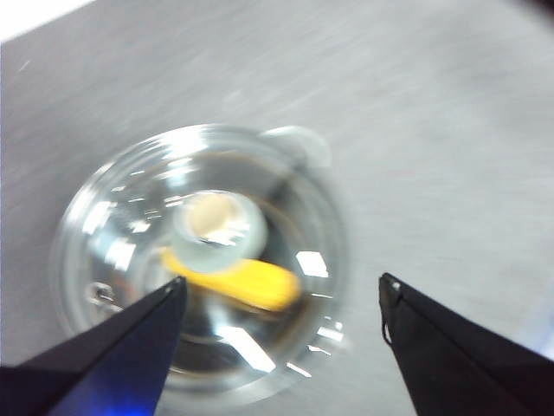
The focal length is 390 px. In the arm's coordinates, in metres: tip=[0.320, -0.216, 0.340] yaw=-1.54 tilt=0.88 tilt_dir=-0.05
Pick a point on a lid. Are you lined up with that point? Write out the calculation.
Lid: pixel (199, 260)
Spot straight below the gripper: (261, 370)
Error right in the image ≈ -0.051 m
Error up in the image ≈ 0.073 m
Image right, in the arm's axes = (cos(yaw), sin(yaw)) = (cos(-1.54), sin(-1.54)) = (0.031, -1.000)
Image up, in the arm's axes = (-sin(yaw), cos(yaw)) = (1.000, 0.031)
Move = error right × image right + error up × image up = -0.051 × (0.031, -1.000) + 0.073 × (1.000, 0.031) = (0.071, 0.053) m
New position = tip + move = (0.320, -0.216) + (0.071, 0.053) = (0.391, -0.163) m
Distance to move = √(0.071² + 0.053²) = 0.089 m
Lined up (within 0.02 m)? 0.089 ≥ 0.02, so no
